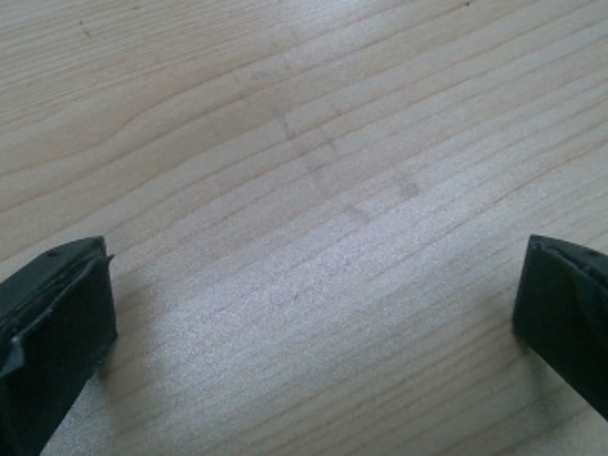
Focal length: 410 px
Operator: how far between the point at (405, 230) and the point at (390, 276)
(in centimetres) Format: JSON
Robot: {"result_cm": 1.3}
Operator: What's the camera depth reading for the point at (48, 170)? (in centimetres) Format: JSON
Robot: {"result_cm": 11.1}
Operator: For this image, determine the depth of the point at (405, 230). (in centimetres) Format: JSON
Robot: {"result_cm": 11.0}
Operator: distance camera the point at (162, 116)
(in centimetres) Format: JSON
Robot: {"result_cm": 12.0}
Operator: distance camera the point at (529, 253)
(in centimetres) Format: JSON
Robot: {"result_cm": 8.4}
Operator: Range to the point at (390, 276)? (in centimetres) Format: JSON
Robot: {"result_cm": 10.5}
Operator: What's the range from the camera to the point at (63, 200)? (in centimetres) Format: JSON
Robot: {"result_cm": 10.8}
